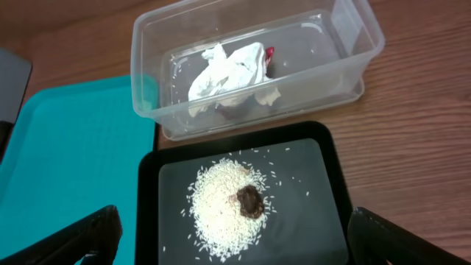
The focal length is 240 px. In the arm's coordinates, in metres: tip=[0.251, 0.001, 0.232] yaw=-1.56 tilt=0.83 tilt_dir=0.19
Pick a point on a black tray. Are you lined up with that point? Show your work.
Black tray: pixel (311, 129)
Where the gripper would land, going straight down: (269, 225)
Gap right in the picture ≈ 0.066 m
Gap up in the picture ≈ 0.124 m
Picture right, in the arm's axes = (cos(yaw), sin(yaw)) = (cos(-1.56), sin(-1.56)) = (0.011, -1.000)
Picture up, in the arm's axes = (-sin(yaw), cos(yaw)) = (1.000, 0.011)
Move = gap right · picture right + gap up · picture up = 0.066 · (0.011, -1.000) + 0.124 · (1.000, 0.011) = (0.125, -0.065) m
Goal = tip + move = (0.251, 0.001) + (0.125, -0.065) = (0.376, -0.064) m
Length of the move = √(0.125² + (-0.065)²) = 0.141 m
Lined up (within 0.02 m)? 0.141 ≥ 0.02, so no
